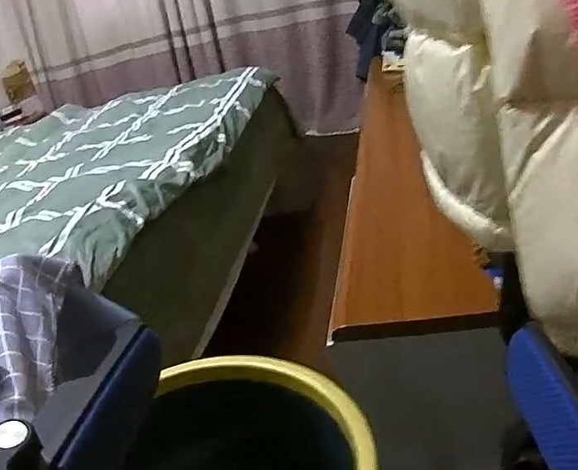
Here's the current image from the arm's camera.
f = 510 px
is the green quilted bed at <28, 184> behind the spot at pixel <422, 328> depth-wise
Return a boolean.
True
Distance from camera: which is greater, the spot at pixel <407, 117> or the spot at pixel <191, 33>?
The spot at pixel <191, 33>
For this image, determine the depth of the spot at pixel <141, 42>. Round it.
Approx. 2.9m
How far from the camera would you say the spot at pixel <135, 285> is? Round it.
Approx. 1.0m
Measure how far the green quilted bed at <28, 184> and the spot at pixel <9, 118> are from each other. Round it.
Approx. 2.1m
